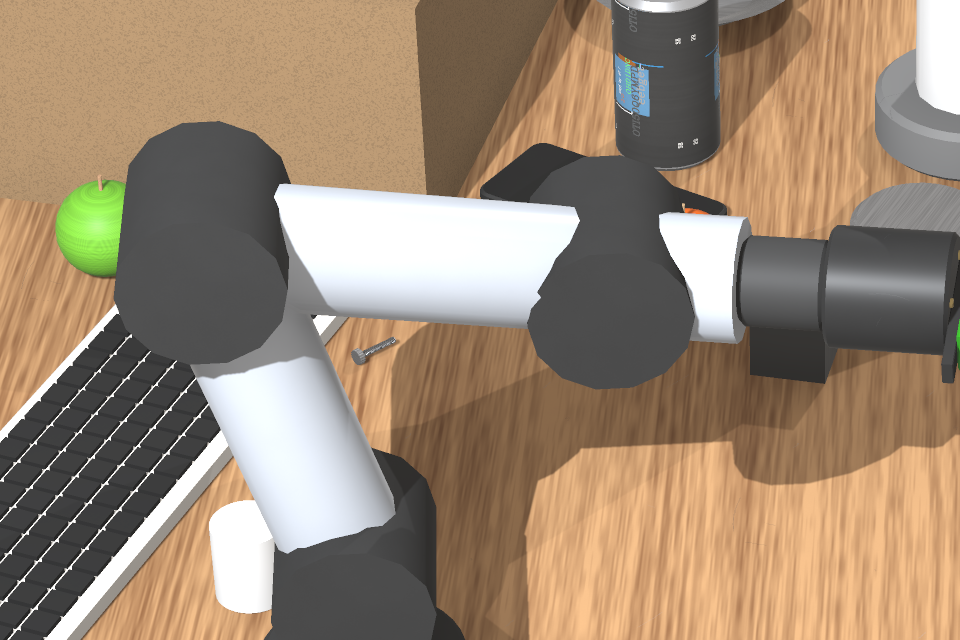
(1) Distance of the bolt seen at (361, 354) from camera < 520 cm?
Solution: Yes
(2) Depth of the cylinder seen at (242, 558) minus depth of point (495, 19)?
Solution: About -40 cm
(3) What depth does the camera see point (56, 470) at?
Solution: About 250 cm
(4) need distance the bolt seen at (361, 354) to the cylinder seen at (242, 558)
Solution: About 24 cm
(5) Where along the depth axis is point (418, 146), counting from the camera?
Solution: About 266 cm
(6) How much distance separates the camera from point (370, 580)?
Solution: About 224 cm
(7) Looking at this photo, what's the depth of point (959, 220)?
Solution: About 263 cm
